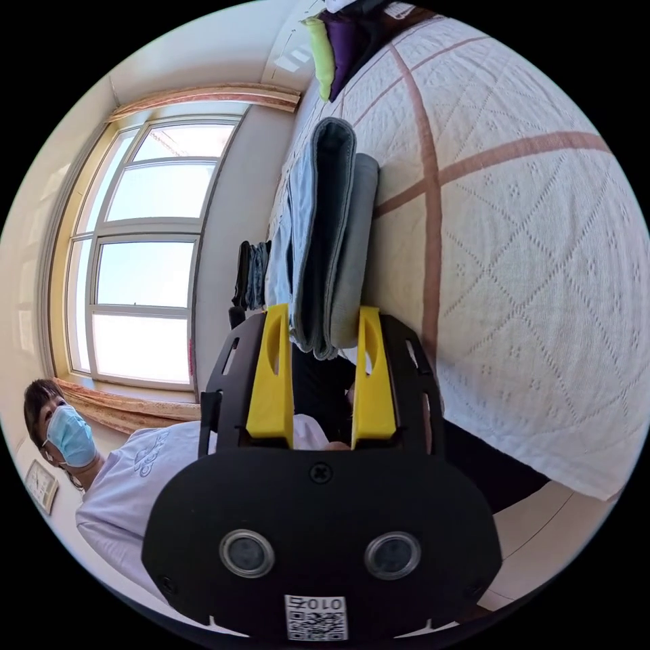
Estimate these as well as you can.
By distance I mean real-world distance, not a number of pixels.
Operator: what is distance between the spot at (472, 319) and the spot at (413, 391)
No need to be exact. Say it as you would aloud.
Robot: five centimetres
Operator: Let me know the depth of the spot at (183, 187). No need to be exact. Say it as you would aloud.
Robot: one hundred ten centimetres
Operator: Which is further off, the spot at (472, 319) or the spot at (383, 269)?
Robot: the spot at (383, 269)
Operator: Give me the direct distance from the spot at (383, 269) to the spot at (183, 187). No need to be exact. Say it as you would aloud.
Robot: two hundred five centimetres
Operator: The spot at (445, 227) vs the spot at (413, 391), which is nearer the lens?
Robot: the spot at (413, 391)
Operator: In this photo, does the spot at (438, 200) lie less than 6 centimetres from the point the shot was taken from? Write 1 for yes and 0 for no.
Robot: 0
